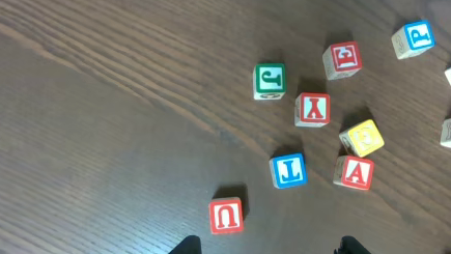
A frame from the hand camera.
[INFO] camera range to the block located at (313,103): 34 cm
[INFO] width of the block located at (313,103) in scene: 4 cm
